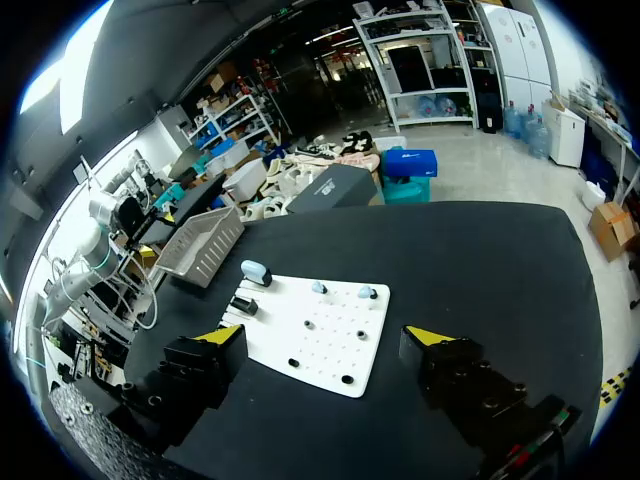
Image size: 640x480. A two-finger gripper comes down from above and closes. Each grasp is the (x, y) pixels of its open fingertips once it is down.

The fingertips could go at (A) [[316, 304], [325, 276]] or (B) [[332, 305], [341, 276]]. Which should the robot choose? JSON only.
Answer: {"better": "A", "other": "misses"}

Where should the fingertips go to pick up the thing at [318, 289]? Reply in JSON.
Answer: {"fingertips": [[317, 299], [325, 280]]}

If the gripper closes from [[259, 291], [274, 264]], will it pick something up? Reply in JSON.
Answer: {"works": true}

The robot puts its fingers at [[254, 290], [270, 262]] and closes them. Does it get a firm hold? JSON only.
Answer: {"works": true}

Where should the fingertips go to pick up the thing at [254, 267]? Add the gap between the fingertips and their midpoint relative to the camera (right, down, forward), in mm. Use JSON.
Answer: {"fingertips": [[247, 286], [269, 264]], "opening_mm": 58, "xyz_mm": [-121, 45, 372]}

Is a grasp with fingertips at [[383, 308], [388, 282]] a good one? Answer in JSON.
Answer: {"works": false, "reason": "misses"}

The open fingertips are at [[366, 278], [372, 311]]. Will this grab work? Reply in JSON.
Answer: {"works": true}

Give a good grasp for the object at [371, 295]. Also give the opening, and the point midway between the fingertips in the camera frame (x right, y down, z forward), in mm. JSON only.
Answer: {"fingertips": [[366, 305], [370, 283]], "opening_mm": 36, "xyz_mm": [62, 60, 286]}

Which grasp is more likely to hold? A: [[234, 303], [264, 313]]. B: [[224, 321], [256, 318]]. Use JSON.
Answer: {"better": "A", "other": "slips"}

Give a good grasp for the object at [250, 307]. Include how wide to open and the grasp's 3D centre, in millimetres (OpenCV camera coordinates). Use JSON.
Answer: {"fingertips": [[233, 310], [265, 307]], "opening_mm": 81, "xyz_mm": [-136, 104, 351]}

